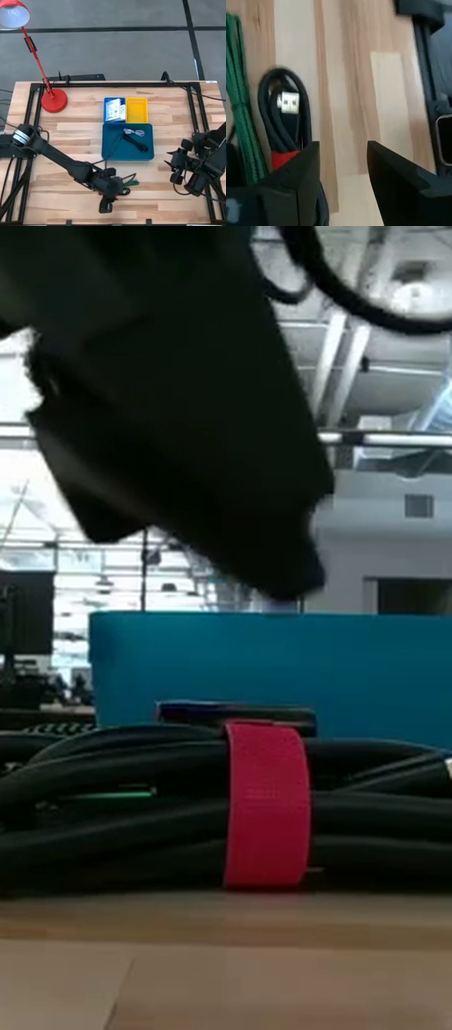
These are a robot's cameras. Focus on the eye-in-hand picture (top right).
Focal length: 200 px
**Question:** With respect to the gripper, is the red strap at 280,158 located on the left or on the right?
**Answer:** left

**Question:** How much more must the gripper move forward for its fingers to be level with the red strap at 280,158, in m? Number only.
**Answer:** 0.018

